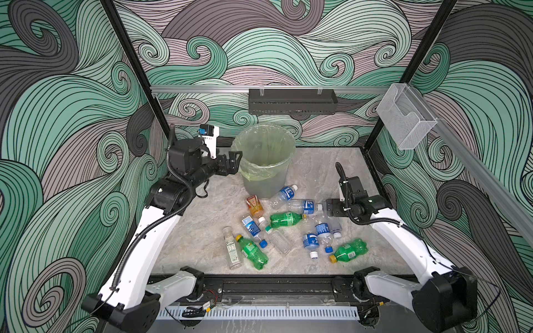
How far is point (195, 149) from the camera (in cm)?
45.5
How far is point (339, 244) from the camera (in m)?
0.86
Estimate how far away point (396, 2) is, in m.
0.72
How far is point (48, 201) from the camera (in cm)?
53.3
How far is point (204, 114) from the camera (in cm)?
110.7
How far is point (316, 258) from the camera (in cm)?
80.5
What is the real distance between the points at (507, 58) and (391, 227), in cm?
58.0
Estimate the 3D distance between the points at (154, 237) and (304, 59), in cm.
86.4
